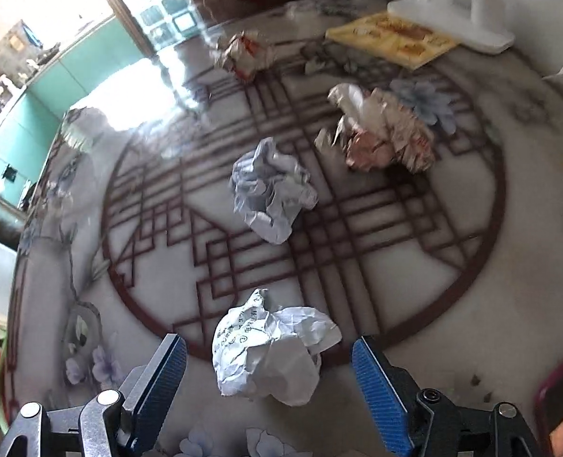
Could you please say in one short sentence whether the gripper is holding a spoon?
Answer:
No, the gripper is not holding a spoon.
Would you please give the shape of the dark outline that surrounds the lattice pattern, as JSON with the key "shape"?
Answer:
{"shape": "circle"}
What is the depth value of the spot at (501,128)? Roughly is fine.
Answer:
9 inches
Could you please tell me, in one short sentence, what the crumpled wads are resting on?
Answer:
The crumpled wads are resting on a table surface with a floral and lattice pattern.
Compute the norm of the vector from the worktop at (485,317) to the yellow booklet at (395,38). Roughly is fine.
Answer:
14 inches
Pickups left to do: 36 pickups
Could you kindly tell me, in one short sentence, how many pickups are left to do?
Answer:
There are 36 pickups left to do.
Identify whichever of the spot at (146,298) and the bluish paper ball at (270,187) lies farther from the camera.
Answer:
the spot at (146,298)
